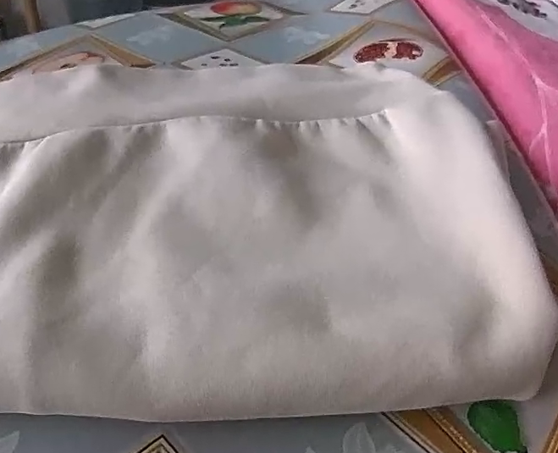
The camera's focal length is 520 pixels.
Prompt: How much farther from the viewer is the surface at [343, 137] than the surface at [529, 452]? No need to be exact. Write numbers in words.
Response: eleven centimetres

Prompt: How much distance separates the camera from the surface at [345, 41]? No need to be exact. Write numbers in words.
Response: forty-eight centimetres

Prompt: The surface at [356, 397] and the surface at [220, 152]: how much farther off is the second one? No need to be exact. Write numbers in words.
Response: nine centimetres

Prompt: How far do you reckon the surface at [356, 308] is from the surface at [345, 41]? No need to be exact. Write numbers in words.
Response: thirty-five centimetres

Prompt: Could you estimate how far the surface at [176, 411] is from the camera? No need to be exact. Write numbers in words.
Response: seventeen centimetres

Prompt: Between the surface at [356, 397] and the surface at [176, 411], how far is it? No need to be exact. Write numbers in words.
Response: seven centimetres

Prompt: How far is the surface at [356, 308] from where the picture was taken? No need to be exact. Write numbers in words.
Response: twenty centimetres

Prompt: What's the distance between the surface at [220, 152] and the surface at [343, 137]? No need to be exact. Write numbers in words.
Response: seven centimetres

